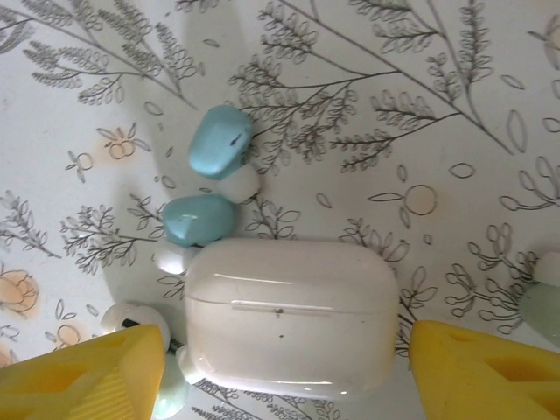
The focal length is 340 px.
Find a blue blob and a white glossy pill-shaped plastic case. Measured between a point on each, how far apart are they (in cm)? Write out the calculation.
Blue blob: at (224, 131), depth ≈ 9.3 cm
White glossy pill-shaped plastic case: at (290, 317), depth ≈ 9.1 cm
Gap in the image plane ≈ 5.3 cm
Depth gap = 9.3 - 9.1 = 0.2 cm
Distance = sqrt(gap in the image plane^2 + depth gap^2) = sqrt(5.3^2 + 0.2^2) = 5.3 cm
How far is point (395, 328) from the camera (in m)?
0.10
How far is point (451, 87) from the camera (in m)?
0.09
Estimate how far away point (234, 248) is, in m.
0.10
